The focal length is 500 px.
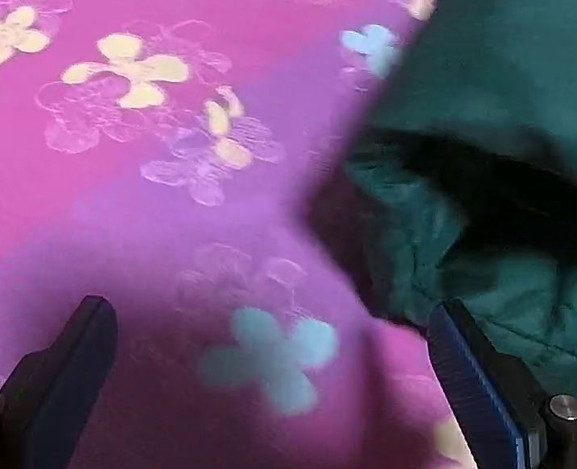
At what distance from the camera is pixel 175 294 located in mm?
156

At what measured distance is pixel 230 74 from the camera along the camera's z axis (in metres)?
0.206

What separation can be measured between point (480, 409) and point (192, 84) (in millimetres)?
167

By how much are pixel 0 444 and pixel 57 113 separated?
0.142m

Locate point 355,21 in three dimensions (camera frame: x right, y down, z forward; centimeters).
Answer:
(3.7, -11.5, 25.0)

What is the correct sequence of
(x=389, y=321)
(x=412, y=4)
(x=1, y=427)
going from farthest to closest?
(x=412, y=4) > (x=389, y=321) > (x=1, y=427)

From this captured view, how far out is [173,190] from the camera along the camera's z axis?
0.173 metres

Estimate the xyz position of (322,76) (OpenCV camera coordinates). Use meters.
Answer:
(0.016, -0.073, 0.221)

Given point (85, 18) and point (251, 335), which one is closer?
point (251, 335)

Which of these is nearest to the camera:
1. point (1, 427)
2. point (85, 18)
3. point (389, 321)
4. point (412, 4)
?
point (1, 427)

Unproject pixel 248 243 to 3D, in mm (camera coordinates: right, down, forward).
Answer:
(-14, 3, 172)

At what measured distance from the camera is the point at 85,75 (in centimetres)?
18.5

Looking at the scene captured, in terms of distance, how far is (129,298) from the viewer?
15.1 centimetres

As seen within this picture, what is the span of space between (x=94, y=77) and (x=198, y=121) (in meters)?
0.049

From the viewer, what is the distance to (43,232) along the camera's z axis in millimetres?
152

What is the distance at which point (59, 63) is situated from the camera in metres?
0.185

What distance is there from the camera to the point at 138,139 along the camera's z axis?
0.179 metres

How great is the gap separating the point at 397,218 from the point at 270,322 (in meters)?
0.055

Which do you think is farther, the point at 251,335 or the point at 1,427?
the point at 251,335

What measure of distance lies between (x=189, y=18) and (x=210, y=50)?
2.4cm

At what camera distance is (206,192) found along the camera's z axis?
0.176m

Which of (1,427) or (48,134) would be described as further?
(48,134)

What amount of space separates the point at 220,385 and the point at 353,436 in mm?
45
